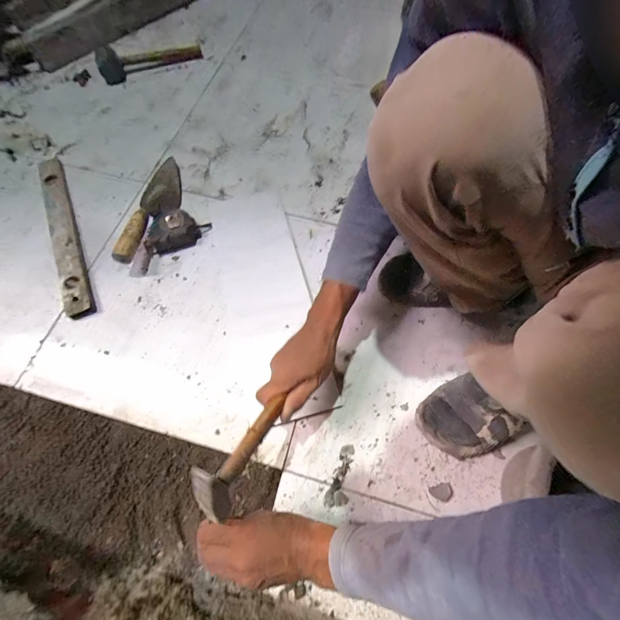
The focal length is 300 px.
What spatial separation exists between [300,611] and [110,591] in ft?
0.810

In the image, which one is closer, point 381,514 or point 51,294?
point 381,514

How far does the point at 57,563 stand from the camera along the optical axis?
406mm

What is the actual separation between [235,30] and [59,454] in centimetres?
130.5

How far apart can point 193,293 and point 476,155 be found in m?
0.547

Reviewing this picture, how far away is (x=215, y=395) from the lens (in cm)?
53.6

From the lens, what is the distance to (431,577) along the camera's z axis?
0.910 ft

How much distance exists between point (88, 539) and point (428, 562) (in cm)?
48.6

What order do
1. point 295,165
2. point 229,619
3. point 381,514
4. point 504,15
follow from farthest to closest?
point 295,165 > point 381,514 > point 229,619 > point 504,15

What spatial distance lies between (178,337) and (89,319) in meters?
0.181

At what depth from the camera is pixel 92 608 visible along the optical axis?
1.098 feet

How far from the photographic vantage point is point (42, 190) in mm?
696

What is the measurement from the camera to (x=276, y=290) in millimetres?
621

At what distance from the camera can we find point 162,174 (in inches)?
28.70

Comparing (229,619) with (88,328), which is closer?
(229,619)

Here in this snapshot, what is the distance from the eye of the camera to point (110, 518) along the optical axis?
0.467 m

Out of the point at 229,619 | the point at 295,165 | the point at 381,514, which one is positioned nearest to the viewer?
the point at 229,619

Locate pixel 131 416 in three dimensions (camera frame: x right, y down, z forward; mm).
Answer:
(-309, 185, 524)

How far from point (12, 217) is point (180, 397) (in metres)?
0.606

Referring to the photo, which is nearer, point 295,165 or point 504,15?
point 504,15

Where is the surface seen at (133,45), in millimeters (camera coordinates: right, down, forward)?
(-590, -885, 1011)

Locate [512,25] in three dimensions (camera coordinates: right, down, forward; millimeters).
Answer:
(129, -181, 192)

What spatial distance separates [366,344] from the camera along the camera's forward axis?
0.574 metres
